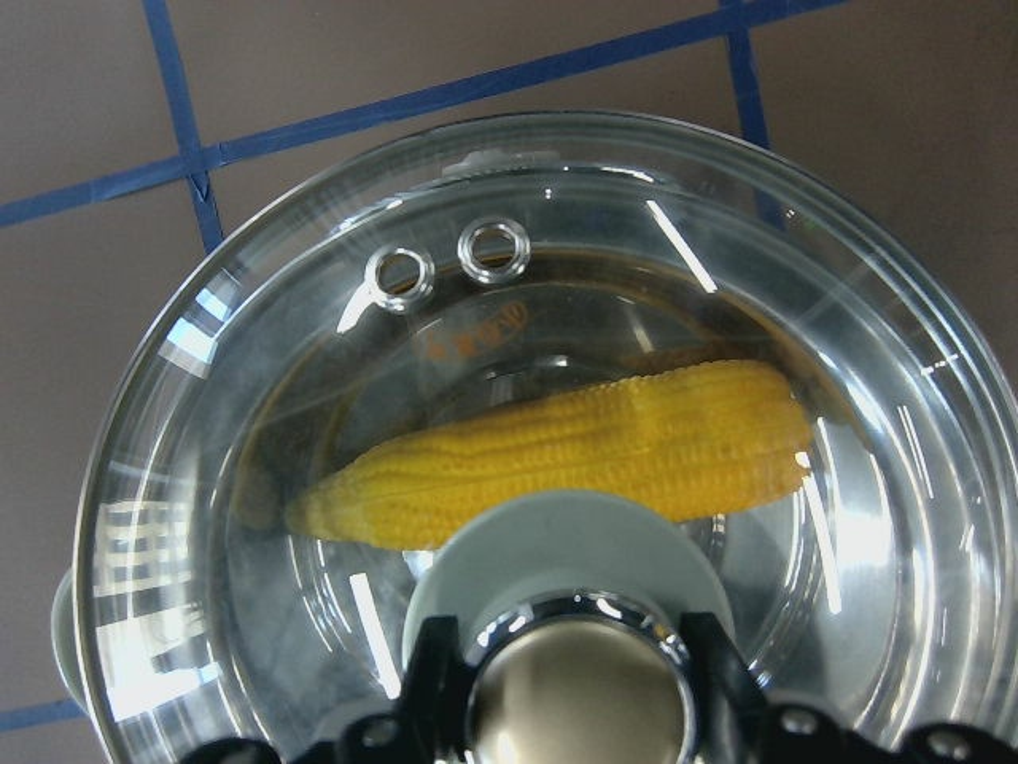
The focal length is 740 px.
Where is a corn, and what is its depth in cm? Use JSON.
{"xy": [697, 441], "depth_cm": 23.1}
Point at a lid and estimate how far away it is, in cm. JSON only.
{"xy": [474, 266], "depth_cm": 22.5}
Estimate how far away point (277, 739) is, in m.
0.227
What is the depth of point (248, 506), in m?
0.229
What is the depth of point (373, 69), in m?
0.318
